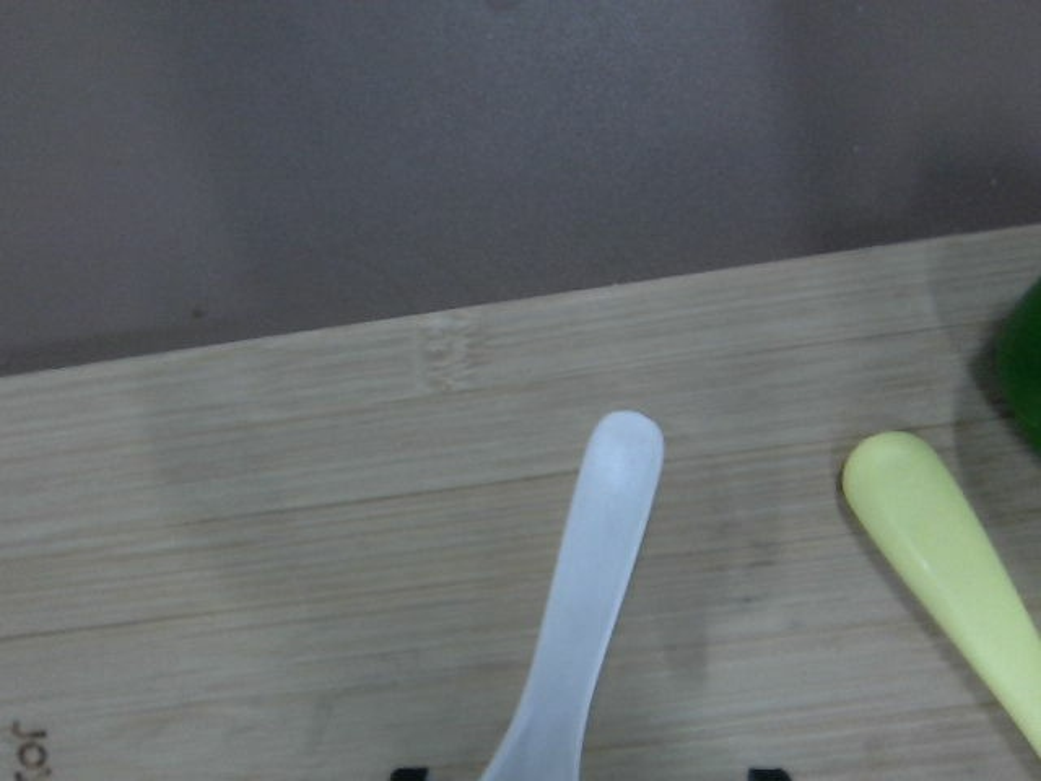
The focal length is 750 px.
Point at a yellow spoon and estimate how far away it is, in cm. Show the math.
Location: (944, 554)
Edges: (929, 615), (1002, 564)
Size in the image = √((1002 - 929)² + (615 - 564)²) = 89 px
Actual size ≈ 1.9 cm
Depth = focal length · actual size / size in the image = 750 · 1.9 / 89 = 16.0 cm
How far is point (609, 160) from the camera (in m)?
0.188
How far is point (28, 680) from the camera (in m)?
0.186
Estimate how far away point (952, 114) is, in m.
0.183
